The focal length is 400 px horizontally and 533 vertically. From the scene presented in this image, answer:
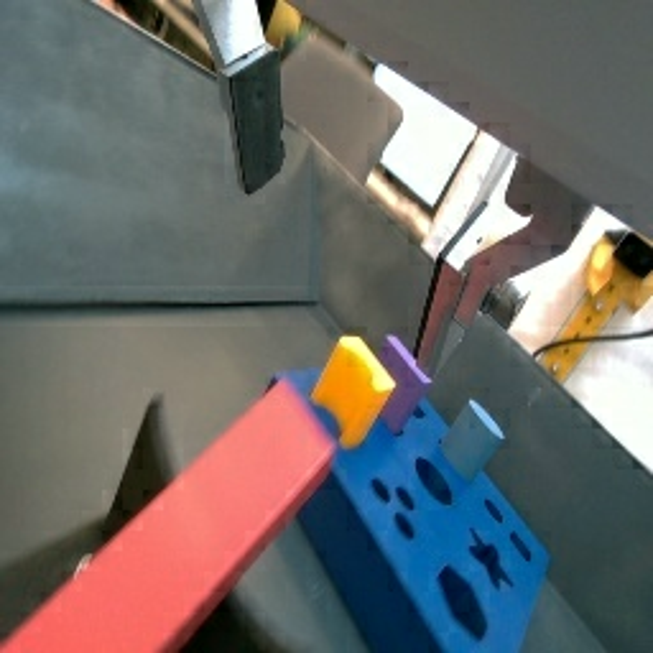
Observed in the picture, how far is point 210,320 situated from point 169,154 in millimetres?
136

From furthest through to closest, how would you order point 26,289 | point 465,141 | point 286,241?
point 465,141 → point 286,241 → point 26,289

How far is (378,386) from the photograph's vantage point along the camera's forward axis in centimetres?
30.9

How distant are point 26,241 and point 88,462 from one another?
143 mm

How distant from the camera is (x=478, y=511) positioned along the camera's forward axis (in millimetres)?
380

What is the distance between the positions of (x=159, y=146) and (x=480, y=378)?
445 mm

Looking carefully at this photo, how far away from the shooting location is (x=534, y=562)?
377mm

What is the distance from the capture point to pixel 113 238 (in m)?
0.353

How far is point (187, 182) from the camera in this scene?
0.431 metres

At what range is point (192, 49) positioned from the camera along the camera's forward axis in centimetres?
285.1

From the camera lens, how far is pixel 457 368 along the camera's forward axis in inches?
21.53

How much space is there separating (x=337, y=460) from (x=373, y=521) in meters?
0.043

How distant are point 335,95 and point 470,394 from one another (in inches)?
28.75

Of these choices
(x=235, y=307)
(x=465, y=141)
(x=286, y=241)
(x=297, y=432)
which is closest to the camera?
(x=297, y=432)

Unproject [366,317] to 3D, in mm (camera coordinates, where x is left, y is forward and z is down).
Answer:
(-71, 604, -10)

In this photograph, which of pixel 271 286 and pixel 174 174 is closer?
pixel 174 174

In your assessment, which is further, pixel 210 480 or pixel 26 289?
pixel 26 289

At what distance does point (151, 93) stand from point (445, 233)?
411 millimetres

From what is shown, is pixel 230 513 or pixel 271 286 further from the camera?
pixel 271 286

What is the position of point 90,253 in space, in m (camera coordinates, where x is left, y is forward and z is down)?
(0.193, 0.335, -0.046)

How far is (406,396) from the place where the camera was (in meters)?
0.374

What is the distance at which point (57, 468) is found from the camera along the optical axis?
23.5cm

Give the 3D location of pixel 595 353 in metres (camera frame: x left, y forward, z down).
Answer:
(-0.372, 0.531, 0.027)
